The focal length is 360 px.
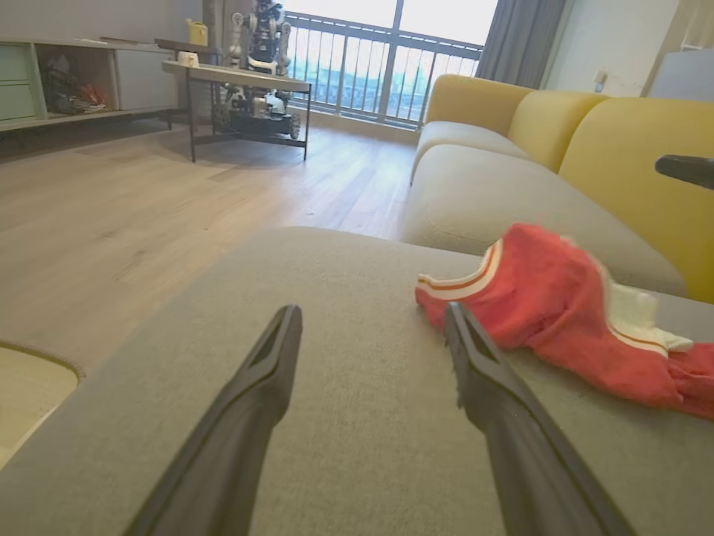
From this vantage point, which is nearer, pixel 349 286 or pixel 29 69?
pixel 349 286

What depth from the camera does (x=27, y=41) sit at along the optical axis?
154.0cm

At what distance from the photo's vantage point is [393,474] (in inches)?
8.42

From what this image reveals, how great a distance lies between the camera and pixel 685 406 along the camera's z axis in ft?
0.887

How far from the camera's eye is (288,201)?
170.6 cm

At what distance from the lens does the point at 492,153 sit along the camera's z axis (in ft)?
5.008

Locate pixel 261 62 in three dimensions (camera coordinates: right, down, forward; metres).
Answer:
(-0.686, -1.482, 2.685)

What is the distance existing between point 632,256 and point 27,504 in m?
0.917

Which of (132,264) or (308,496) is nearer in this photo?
(308,496)

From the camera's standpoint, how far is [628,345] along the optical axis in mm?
286

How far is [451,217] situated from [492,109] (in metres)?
2.322

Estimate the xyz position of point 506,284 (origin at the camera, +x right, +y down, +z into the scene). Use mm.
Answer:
(130, 14, 313)

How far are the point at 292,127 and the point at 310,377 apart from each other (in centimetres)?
295.9

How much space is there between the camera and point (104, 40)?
2237 millimetres

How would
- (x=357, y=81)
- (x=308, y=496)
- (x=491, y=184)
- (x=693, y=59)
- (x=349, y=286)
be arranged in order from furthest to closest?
(x=357, y=81) → (x=693, y=59) → (x=491, y=184) → (x=349, y=286) → (x=308, y=496)

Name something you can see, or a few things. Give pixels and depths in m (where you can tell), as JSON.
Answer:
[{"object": "garment", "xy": [562, 320], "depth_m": 0.286}, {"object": "table", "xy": [236, 83]}]

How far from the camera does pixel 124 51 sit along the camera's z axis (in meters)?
2.073

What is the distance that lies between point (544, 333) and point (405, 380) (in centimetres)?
12.2
